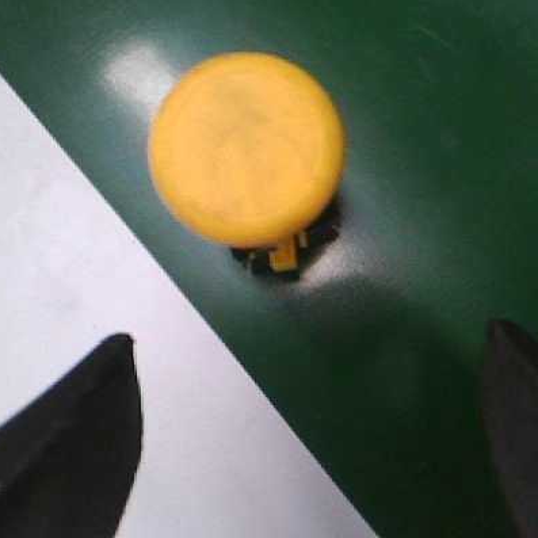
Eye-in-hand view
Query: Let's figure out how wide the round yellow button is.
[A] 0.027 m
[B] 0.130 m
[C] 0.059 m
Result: A
